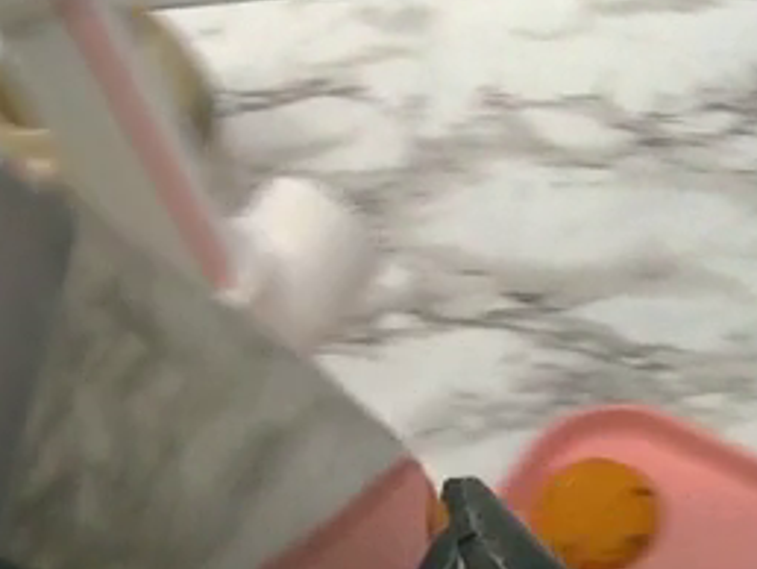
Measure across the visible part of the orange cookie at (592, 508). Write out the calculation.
Physical size: about 3.8 cm
Edge pixels: (557, 473), (638, 554)
Apparent size = sqrt((638 - 557)^2 + (554 - 473)^2) = 115 px
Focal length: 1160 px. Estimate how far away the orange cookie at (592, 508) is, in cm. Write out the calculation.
Depth = focal length * physical size / apparent size = 1160 * 3.8 / 115 = 38.3 cm
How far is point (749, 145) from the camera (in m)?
0.466
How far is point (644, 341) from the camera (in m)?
0.427
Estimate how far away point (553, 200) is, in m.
0.479
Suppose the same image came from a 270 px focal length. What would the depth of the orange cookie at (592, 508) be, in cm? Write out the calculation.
Depth = focal length * physical size / apparent size = 270 * 3.8 / 115 = 8.9 cm
